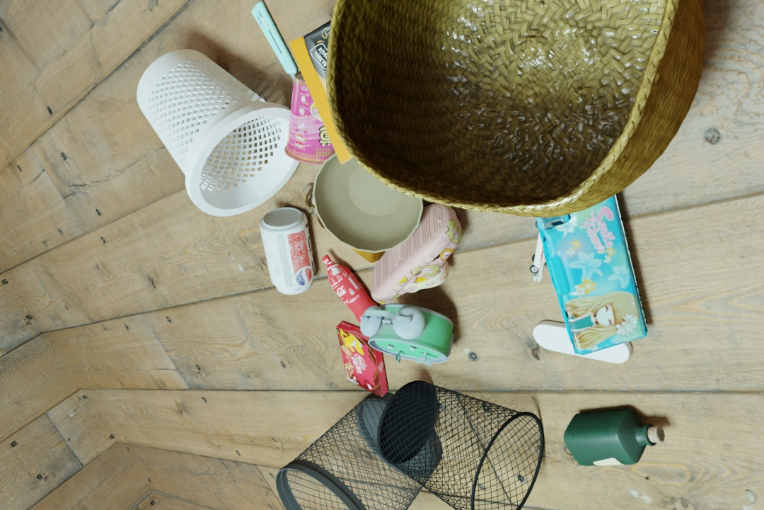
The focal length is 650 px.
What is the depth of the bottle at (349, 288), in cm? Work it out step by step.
Edges: (323, 255), (366, 310)
Actual size ≈ 11.5 cm
Size in pixels = √((366 − 323)² + (310 − 255)²) = 70 px
Distance = focal length × actual size / size in pixels = 650 × 11.5 / 70 = 106.8 cm
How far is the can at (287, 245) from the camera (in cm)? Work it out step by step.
Edges: (280, 207), (294, 295)
Actual size ≈ 15.1 cm
Size in pixels = √((294 − 280)² + (295 − 207)²) = 89 px
Distance = focal length × actual size / size in pixels = 650 × 15.1 / 89 = 110.3 cm
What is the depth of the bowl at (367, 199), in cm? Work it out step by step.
Edges: (314, 180), (409, 236)
Actual size ≈ 15.1 cm
Size in pixels = √((409 − 314)² + (236 − 180)²) = 110 px
Distance = focal length × actual size / size in pixels = 650 × 15.1 / 110 = 89.2 cm
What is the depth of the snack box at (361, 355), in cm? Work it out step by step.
Edges: (341, 321), (383, 395)
Actual size ≈ 15.5 cm
Size in pixels = √((383 − 341)² + (395 − 321)²) = 85 px
Distance = focal length × actual size / size in pixels = 650 × 15.5 / 85 = 118.5 cm
